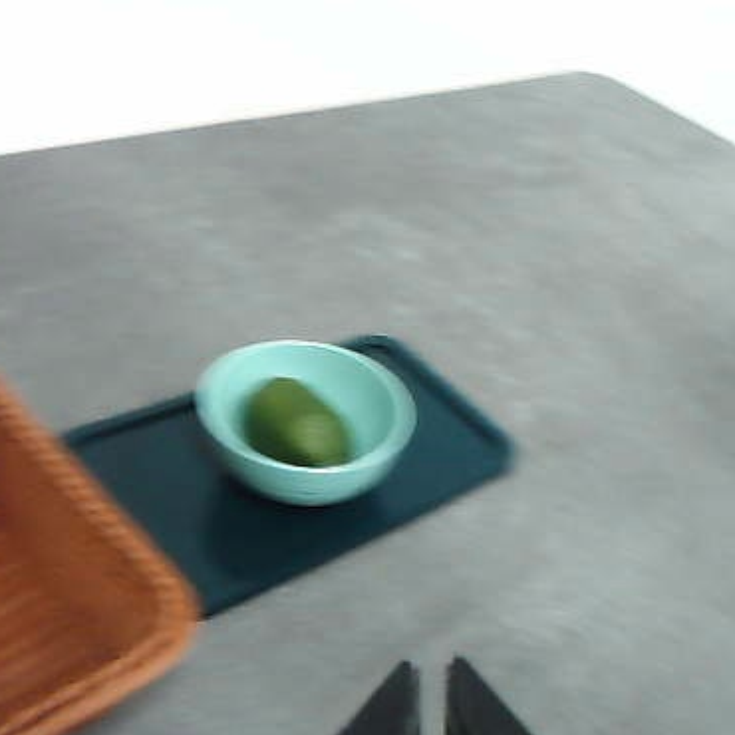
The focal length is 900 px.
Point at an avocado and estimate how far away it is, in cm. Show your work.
Position in the image: (293, 428)
Endpoints: (245, 422), (342, 422)
Size in pixels = 342 − 245 = 97 px
Actual size ≈ 5.9 cm
Depth = focal length × actual size / size in pixels = 900 × 5.9 / 97 = 54.7 cm
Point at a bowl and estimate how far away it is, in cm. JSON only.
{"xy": [372, 400], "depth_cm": 57.9}
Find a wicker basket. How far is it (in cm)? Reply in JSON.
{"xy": [54, 612], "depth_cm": 46.3}
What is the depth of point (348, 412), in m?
0.59
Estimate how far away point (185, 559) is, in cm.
51.1
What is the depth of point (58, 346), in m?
0.63
